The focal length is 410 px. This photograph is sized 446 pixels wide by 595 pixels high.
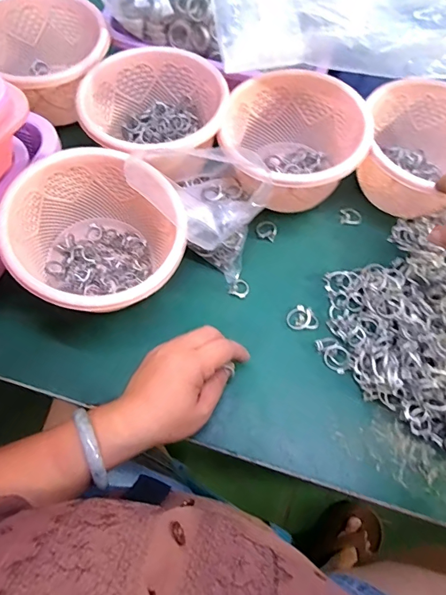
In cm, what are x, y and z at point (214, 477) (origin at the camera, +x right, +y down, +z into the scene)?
(-2.0, 44.1, 101.5)

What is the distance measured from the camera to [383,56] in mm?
394

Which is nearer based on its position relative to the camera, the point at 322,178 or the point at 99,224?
the point at 322,178

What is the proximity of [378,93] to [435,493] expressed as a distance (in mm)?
390

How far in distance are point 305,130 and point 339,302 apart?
21.1 cm

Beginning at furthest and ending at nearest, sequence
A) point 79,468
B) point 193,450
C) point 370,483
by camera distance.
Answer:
point 193,450, point 370,483, point 79,468

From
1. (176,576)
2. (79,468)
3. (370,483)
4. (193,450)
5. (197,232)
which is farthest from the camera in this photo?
(193,450)

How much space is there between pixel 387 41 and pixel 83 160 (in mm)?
299

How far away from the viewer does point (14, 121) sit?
317 mm

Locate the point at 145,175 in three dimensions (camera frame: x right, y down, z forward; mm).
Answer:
(-65, -102, 346)

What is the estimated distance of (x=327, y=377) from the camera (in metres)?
0.394

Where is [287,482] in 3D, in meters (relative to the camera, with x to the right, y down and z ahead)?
(0.159, 0.455, 1.017)

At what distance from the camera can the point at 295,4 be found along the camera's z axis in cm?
36.2

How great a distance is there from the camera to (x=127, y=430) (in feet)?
1.058

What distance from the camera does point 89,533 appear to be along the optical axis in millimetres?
215

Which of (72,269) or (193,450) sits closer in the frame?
(72,269)

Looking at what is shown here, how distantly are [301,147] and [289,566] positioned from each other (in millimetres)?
421

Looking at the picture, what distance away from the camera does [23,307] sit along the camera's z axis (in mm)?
397

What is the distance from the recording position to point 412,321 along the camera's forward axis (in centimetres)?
38.2

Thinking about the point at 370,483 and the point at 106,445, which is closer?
the point at 106,445

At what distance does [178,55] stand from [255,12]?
115 millimetres

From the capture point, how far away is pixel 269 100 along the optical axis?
0.459 m

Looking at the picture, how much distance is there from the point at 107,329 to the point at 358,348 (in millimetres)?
241
